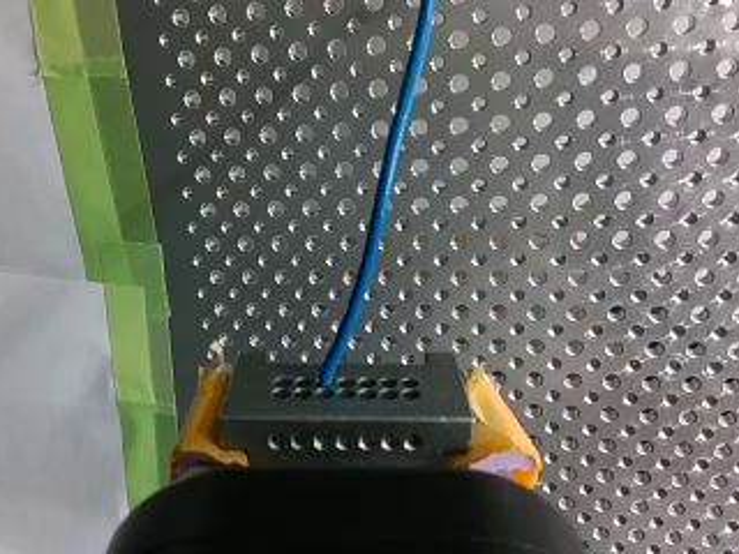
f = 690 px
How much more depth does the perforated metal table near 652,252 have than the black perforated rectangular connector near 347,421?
roughly 9.7 inches

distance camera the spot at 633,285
roughly 14.4 inches

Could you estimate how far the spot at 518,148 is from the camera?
roughly 14.0 inches

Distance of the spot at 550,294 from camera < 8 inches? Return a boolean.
false

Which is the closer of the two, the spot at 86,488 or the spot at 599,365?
the spot at 599,365

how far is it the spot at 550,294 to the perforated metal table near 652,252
roughly 2.1 inches

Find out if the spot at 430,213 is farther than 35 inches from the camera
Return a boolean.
false

